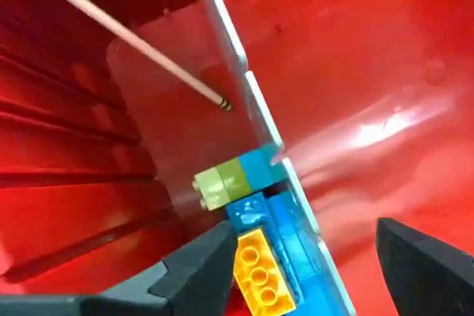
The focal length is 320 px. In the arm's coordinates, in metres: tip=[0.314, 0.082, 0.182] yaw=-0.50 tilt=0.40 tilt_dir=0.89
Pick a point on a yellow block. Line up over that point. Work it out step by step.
Yellow block: pixel (259, 277)
Spot straight below the gripper: (281, 212)
Error right in the image ≈ -0.017 m
Error up in the image ≈ -0.042 m
Image right, in the arm's axes = (cos(yaw), sin(yaw)) = (cos(-0.50), sin(-0.50)) = (0.878, -0.479)
Image up, in the arm's axes = (-sin(yaw), cos(yaw)) = (0.479, 0.878)
Move = error right * image right + error up * image up = -0.017 * (0.878, -0.479) + (-0.042) * (0.479, 0.878) = (-0.035, -0.029) m
Goal = tip + move = (0.314, 0.082) + (-0.035, -0.029) = (0.279, 0.053) m
Distance to move = sqrt((-0.035)^2 + (-0.029)^2) = 0.045 m
Lined up already (within 0.02 m)? 0.045 >= 0.02, so no
